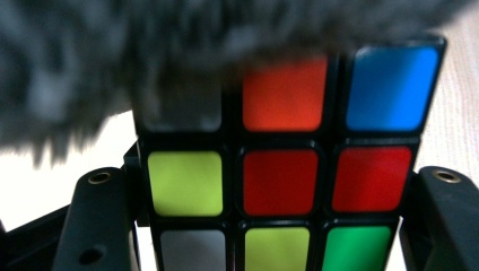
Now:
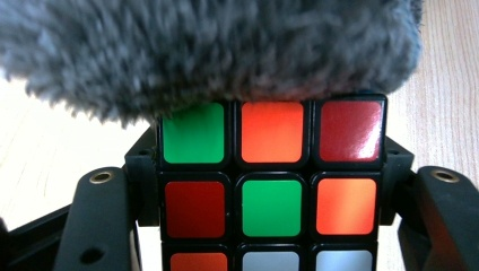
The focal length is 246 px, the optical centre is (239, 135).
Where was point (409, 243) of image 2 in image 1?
on the gripper
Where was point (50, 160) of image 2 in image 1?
[39, 172]
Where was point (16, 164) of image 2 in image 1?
[2, 176]
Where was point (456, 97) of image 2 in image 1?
[453, 106]
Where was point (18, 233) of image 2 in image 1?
on the gripper
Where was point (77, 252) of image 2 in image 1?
on the gripper
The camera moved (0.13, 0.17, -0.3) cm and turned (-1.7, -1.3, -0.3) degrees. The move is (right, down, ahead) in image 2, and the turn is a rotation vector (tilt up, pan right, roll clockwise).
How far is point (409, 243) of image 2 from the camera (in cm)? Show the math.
In image 1: it moves with the camera, so can't triangulate
Depth ≈ 6.8 cm
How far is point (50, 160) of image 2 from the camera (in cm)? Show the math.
In image 1: (39, 172)
Lens distortion: small
Corrected for the turn = (39, 172) rotated by (1.7, 1.3, 0.3) degrees = (49, 163)
Parallax in y = 163 − 160 = 3 px, too small to triangulate
Depth ≈ 17.2 cm
